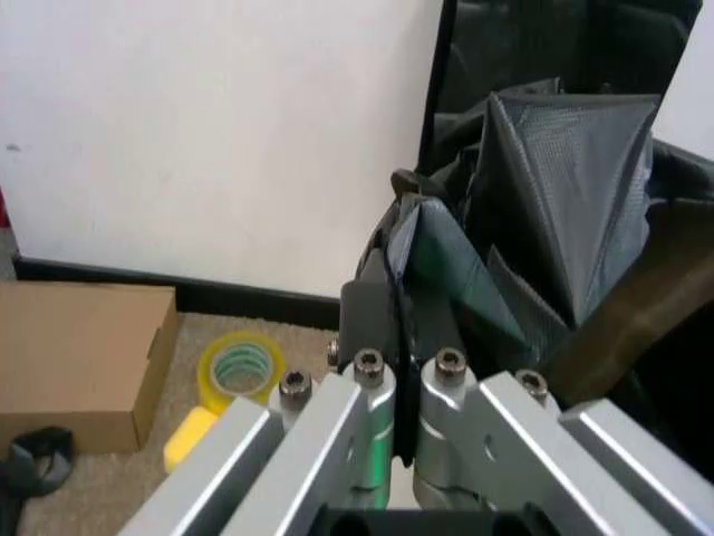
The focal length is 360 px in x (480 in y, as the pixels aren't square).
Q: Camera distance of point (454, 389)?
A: Somewhere near 0.091 metres.
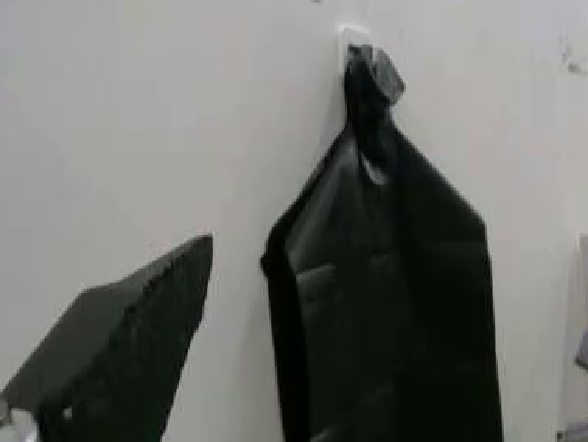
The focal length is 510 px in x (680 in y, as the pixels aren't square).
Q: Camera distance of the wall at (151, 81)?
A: Somewhere near 0.481 metres.
